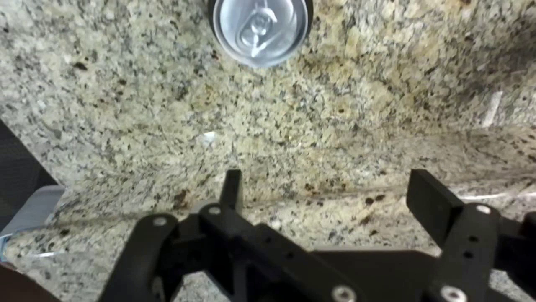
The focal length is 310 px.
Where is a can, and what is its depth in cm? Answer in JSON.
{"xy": [261, 27], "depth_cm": 18.0}
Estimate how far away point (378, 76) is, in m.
0.334
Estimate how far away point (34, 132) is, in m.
0.376
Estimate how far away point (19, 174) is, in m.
1.613
